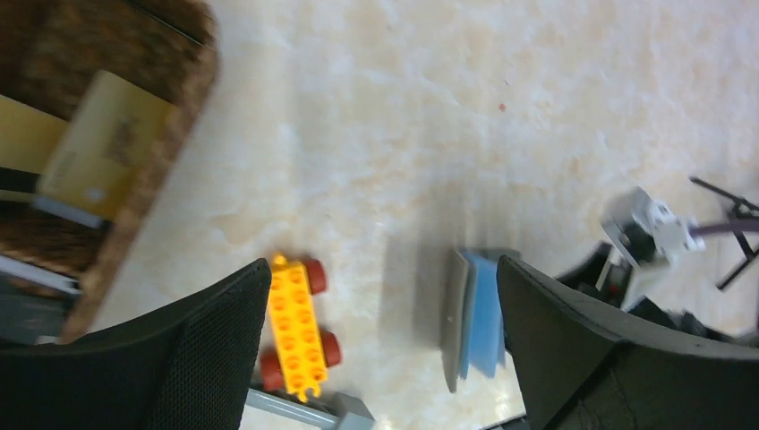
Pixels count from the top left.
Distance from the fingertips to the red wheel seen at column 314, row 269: 6.2 inches.
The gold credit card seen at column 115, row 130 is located 8.6 inches from the end effector's fingertips.
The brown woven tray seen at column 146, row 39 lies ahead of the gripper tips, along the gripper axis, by 6.8 inches.
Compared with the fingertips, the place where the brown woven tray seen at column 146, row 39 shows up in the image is higher.
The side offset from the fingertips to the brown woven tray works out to 6.3 inches to the left.
